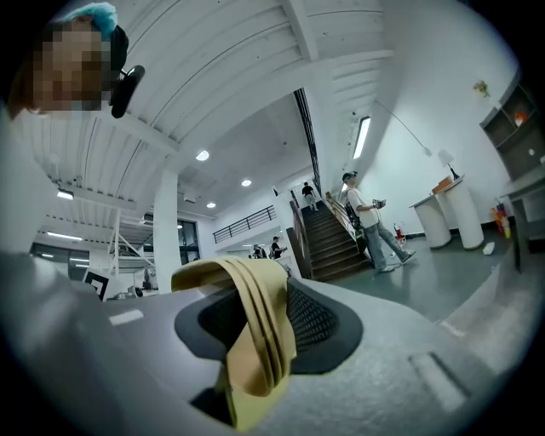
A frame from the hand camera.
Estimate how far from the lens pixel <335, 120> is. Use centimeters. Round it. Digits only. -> 172
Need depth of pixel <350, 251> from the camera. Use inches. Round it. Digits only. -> 98
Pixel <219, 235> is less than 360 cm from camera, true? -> No
